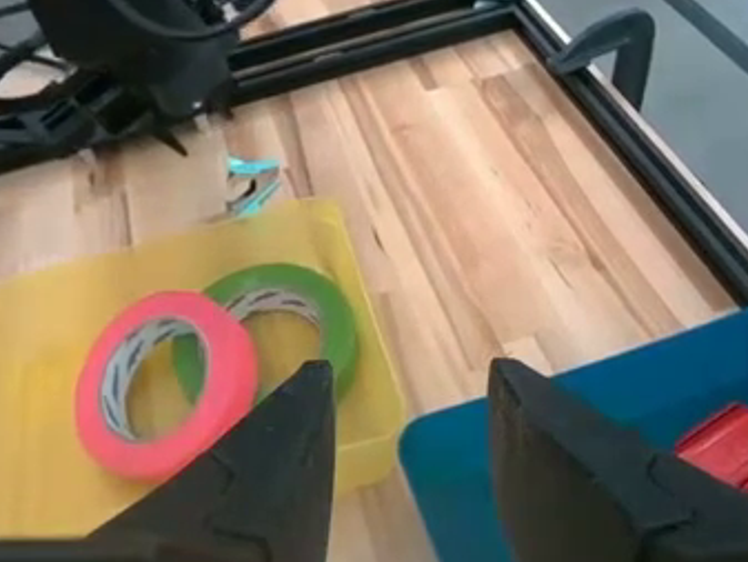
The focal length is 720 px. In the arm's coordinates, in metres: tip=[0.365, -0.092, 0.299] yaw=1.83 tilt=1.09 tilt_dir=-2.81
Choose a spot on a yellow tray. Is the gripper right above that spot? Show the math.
Yellow tray: at (27, 487)
Spot straight below the gripper: below the image
Error right in the image ≈ -0.255 m
Error up in the image ≈ 0.135 m
Image right, in the arm's axes = (cos(yaw), sin(yaw)) = (cos(1.83), sin(1.83)) = (-0.256, 0.967)
Image up, in the arm's axes = (-sin(yaw), cos(yaw)) = (-0.967, -0.256)
Move = error right × image right + error up × image up = -0.255 × (-0.256, 0.967) + 0.135 × (-0.967, -0.256) = (-0.065, -0.281) m
Target = tip + move = (0.365, -0.092) + (-0.065, -0.281) = (0.300, -0.373) m
Length of the move = √((-0.065)² + (-0.281)²) = 0.288 m
Lined up (within 0.02 m)? 0.288 ≥ 0.02, so no
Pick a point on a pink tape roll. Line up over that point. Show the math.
Pink tape roll: at (165, 316)
Spot straight below the gripper: below the image
Error right in the image ≈ -0.163 m
Error up in the image ≈ 0.221 m
Image right, in the arm's axes = (cos(yaw), sin(yaw)) = (cos(1.83), sin(1.83)) = (-0.256, 0.967)
Image up, in the arm's axes = (-sin(yaw), cos(yaw)) = (-0.967, -0.256)
Move = error right × image right + error up × image up = -0.163 × (-0.256, 0.967) + 0.221 × (-0.967, -0.256) = (-0.172, -0.214) m
Target = tip + move = (0.365, -0.092) + (-0.172, -0.214) = (0.193, -0.306) m
Length of the move = √((-0.172)² + (-0.214)²) = 0.275 m
Lined up already (within 0.02 m)? 0.275 ≥ 0.02, so no
